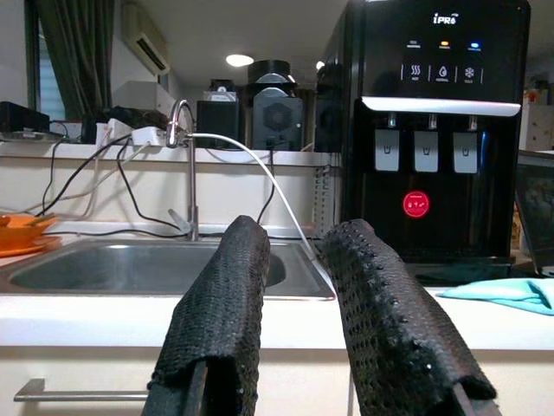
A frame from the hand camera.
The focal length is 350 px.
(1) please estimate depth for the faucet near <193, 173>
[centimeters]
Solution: 90.7 cm
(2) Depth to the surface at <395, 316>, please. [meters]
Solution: 0.062 m
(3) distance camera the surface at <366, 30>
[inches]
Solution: 21.4 in
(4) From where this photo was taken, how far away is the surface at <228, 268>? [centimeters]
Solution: 7.2 cm
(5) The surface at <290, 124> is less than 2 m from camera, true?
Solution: yes
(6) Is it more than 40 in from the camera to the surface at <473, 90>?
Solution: no
